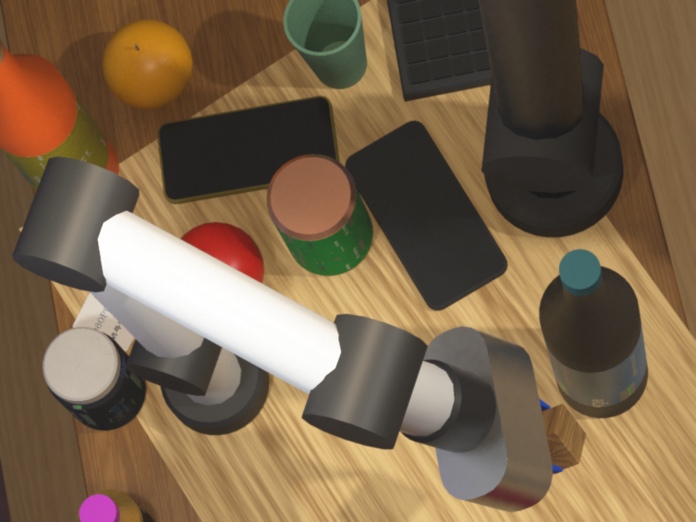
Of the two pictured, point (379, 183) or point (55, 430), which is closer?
point (379, 183)

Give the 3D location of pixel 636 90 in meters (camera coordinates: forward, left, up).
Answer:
(2.887, -0.322, 0.189)

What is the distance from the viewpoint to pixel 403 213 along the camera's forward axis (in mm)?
2198

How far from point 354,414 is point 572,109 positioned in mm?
381

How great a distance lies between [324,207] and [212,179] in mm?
166

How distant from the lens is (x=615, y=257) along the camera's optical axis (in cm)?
216.8

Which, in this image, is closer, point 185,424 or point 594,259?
point 594,259

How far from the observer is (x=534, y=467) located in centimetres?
184.8

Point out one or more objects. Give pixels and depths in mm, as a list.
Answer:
- can (320, 214): 2100 mm
- bottle (594, 337): 1933 mm

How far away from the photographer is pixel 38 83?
6.732 feet

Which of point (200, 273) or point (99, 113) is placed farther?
point (99, 113)

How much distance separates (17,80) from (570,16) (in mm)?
463

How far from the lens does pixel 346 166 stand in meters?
2.22

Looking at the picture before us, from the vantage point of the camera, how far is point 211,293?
68.70 inches

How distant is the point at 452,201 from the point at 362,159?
0.287ft

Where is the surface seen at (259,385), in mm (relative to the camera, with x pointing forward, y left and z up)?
(2147, 73, -103)

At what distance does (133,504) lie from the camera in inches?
82.08

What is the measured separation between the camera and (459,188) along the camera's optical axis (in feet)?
7.21
